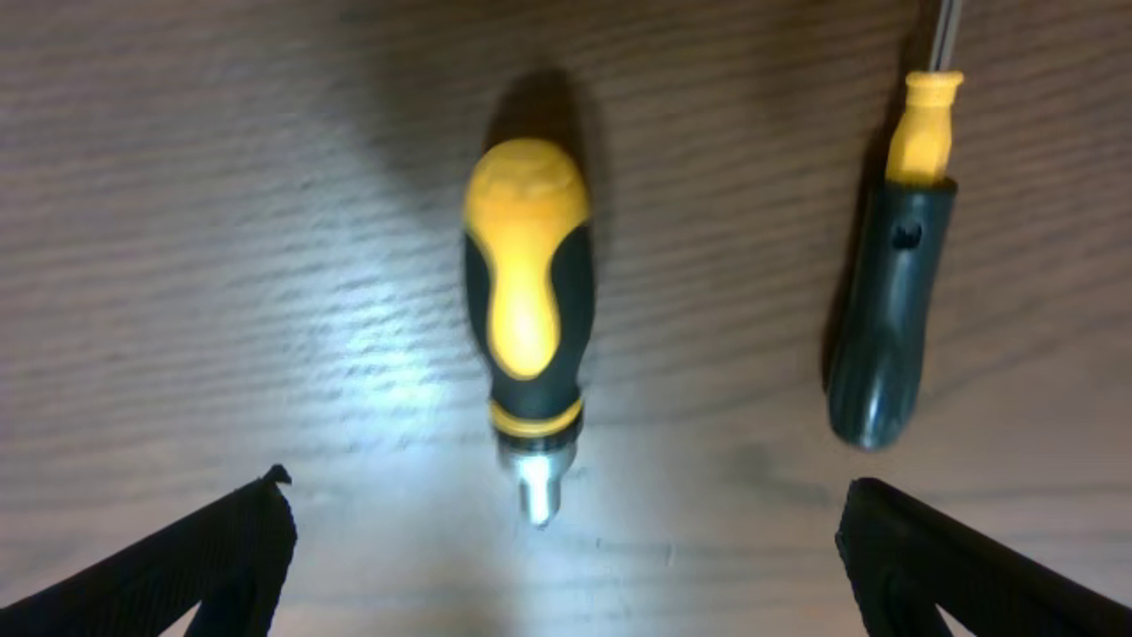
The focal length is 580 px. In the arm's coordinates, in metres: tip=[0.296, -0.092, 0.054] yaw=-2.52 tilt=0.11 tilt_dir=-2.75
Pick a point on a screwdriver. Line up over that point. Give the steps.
Screwdriver: pixel (527, 255)
Where the gripper would land: (541, 391)
Gap right in the image ≈ -0.002 m
Gap up in the image ≈ 0.035 m
Image right, in the arm's axes = (cos(yaw), sin(yaw)) = (cos(-2.52), sin(-2.52)) = (-0.813, -0.582)
Image up, in the arm's axes = (-sin(yaw), cos(yaw)) = (0.582, -0.813)
Move = gap right × image right + gap up × image up = -0.002 × (-0.813, -0.582) + 0.035 × (0.582, -0.813) = (0.022, -0.027) m
Target = tip + move = (0.296, -0.092) + (0.022, -0.027) = (0.318, -0.119) m
Length of the move = √(0.022² + (-0.027)²) = 0.035 m
Lined up before the move (within 0.02 m)? 0.035 ≥ 0.02, so no
